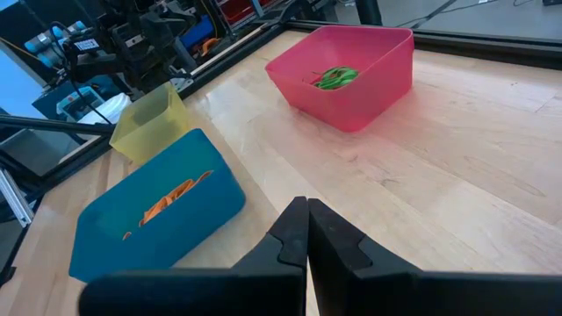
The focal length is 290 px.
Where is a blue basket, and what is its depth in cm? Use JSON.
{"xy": [159, 242], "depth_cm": 28.5}
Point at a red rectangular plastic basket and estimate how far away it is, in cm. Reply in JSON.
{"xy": [373, 49], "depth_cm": 38.4}
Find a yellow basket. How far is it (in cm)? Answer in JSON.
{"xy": [153, 125], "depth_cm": 49.8}
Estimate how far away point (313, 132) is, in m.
0.375
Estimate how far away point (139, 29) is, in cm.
50.0
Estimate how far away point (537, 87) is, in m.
0.268
